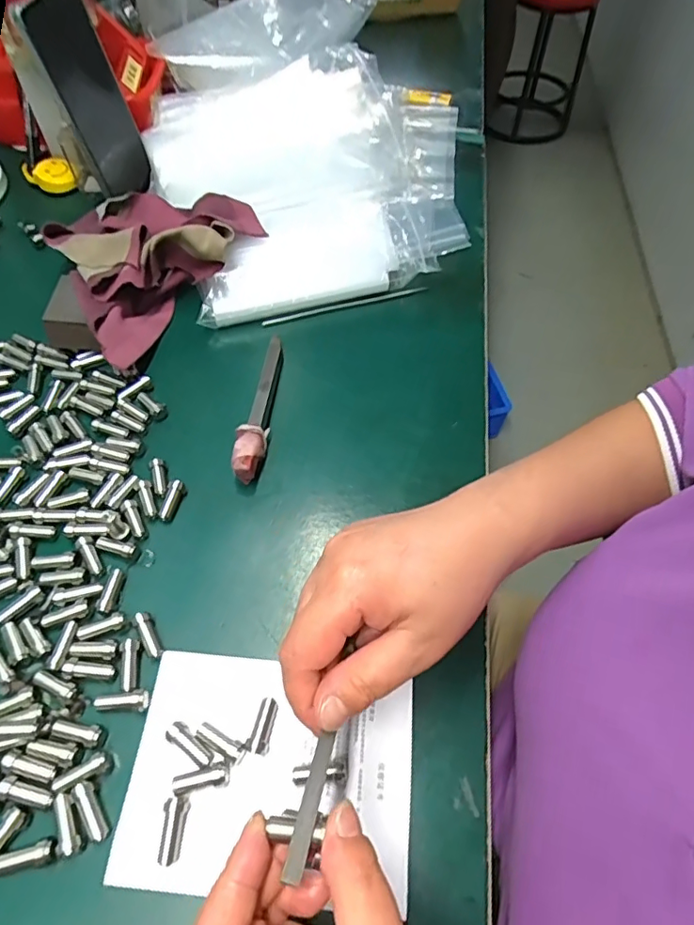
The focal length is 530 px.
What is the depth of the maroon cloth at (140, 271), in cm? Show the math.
Edges: (79, 303), (254, 212)
True size ~ 16.7 cm
Apparent size = sqrt((254 - 79)**2 + (303 - 212)**2) = 197 px
Distance = focal length * true size / apparent size = 530 * 16.7 / 197 = 44.9 cm
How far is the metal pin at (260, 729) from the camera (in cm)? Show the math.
Edges: (272, 697), (254, 754)
True size ~ 3.1 cm
Apparent size = sqrt((272 - 254)**2 + (754 - 697)**2) = 60 px
Distance = focal length * true size / apparent size = 530 * 3.1 / 60 = 27.4 cm
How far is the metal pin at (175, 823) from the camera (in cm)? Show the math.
Edges: (182, 789), (165, 866)
True size ~ 3.8 cm
Apparent size = sqrt((182 - 165)**2 + (866 - 789)**2) = 79 px
Distance = focal length * true size / apparent size = 530 * 3.8 / 79 = 25.5 cm
